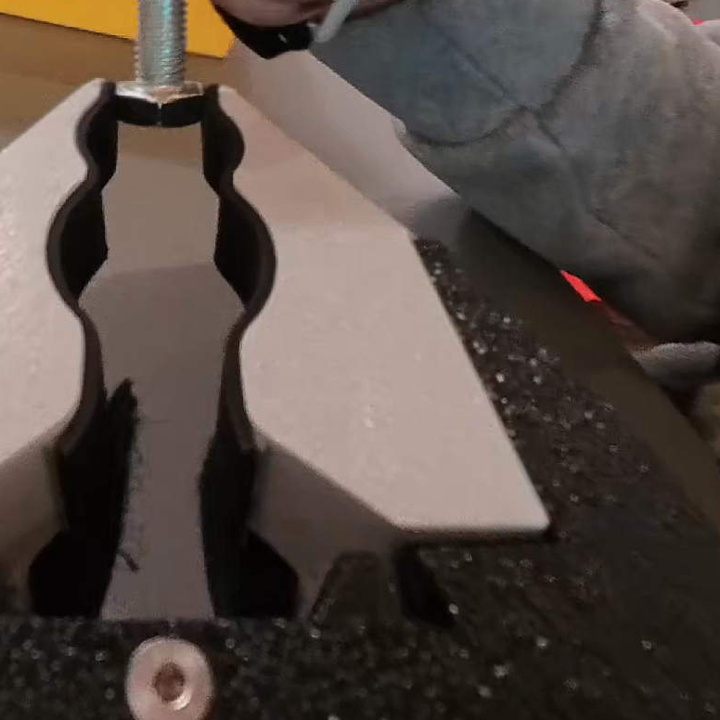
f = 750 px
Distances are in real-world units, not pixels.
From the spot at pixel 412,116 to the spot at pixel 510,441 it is 0.248 metres.
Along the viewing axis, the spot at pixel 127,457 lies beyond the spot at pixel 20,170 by 0.114 metres.
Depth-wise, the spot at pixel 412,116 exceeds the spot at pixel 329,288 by 0.215 metres.
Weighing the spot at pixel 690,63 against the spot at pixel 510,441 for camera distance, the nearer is the spot at pixel 510,441.
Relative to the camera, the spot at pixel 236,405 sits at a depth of 0.077 metres.
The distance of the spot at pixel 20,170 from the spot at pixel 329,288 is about 0.046 metres.
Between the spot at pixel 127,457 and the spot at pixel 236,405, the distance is 0.143 metres.
